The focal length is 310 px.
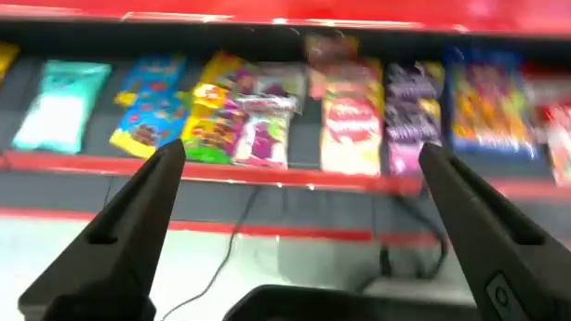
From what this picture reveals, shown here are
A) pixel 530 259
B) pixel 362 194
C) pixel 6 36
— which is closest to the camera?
pixel 530 259

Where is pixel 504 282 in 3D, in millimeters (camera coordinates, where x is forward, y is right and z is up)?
(81, 58, -32)

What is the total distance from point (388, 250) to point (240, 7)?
93.6 cm

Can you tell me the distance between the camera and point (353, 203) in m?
0.97

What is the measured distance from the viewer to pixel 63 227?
102.1cm

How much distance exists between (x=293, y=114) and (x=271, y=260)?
22.34 inches

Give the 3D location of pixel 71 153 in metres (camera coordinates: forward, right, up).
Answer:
(0.580, -0.409, 0.012)

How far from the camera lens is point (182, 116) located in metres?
0.61

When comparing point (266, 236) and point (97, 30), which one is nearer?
point (97, 30)

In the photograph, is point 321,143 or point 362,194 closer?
point 321,143

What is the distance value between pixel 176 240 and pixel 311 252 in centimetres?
45.2

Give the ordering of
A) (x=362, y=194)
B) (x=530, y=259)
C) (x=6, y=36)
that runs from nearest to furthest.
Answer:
(x=530, y=259)
(x=6, y=36)
(x=362, y=194)

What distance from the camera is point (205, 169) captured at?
59.8 centimetres

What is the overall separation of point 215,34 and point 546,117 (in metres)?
0.69

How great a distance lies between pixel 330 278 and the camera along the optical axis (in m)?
0.99

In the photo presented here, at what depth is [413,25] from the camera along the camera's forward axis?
0.24 metres

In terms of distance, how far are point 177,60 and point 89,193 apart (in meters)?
0.52

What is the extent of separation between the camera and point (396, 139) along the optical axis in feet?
1.99

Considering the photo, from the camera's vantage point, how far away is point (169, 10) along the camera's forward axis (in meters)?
0.25

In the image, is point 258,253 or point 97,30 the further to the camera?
point 258,253

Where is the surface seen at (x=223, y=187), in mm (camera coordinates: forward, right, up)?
(971, -195, -88)

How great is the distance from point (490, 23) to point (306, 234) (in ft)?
2.66

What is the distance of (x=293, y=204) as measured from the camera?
37.90 inches
